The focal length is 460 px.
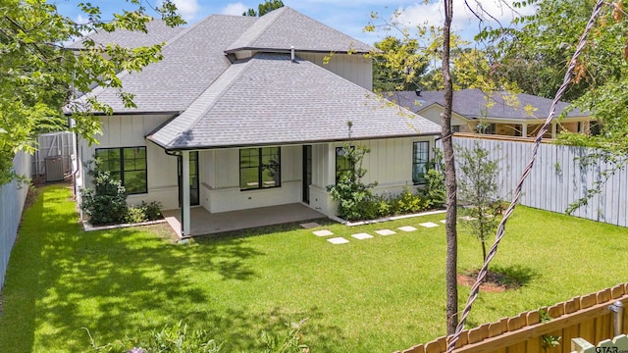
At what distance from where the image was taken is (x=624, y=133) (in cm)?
770

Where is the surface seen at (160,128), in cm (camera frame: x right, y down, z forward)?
(-489, -151, 1462)

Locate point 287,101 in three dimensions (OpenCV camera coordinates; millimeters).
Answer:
(-914, -2544, 15578)

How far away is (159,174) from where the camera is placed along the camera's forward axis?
15.4 meters

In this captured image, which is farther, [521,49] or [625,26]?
[521,49]

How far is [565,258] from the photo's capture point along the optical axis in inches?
415

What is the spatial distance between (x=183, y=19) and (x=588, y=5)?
10241mm

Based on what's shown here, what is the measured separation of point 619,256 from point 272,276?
7.95 meters

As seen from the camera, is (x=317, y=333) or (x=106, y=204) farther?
(x=106, y=204)

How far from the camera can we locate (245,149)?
1553cm

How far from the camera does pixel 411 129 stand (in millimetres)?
15867

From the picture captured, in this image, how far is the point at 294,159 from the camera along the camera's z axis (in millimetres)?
16453

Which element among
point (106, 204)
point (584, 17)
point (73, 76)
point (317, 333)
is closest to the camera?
point (317, 333)

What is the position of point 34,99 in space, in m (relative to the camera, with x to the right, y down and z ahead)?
(-5.77, -1.59, 9.51)

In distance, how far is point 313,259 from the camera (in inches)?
422

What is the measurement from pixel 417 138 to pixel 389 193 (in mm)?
2287

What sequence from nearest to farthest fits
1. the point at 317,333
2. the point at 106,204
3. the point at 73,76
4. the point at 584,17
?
1. the point at 317,333
2. the point at 73,76
3. the point at 584,17
4. the point at 106,204

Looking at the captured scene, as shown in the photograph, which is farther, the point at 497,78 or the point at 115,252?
the point at 115,252

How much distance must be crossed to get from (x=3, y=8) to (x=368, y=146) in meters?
10.7

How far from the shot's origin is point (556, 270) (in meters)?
9.77

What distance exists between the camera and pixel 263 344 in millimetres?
6789

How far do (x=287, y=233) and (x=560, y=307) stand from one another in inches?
358

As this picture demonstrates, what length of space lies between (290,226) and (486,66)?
28.2ft
